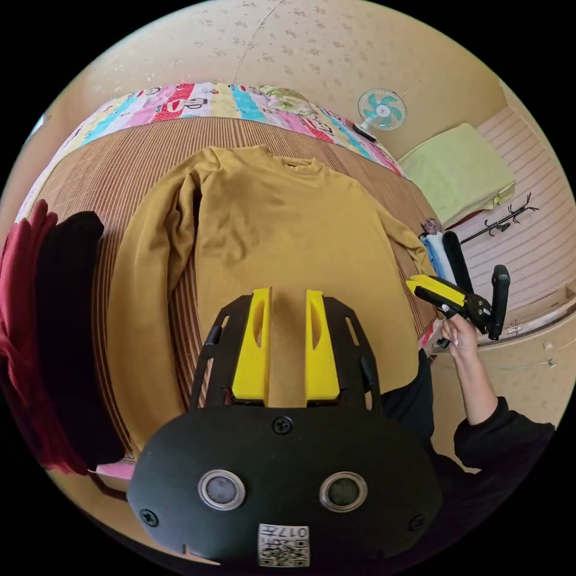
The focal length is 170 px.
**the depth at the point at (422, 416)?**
Approximately 0.346 m.

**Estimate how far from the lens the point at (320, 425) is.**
Approximately 0.046 m.

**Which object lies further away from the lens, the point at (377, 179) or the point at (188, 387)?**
The point at (377, 179).

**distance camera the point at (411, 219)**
Approximately 0.676 m.

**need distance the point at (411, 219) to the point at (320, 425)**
Approximately 0.964 m.

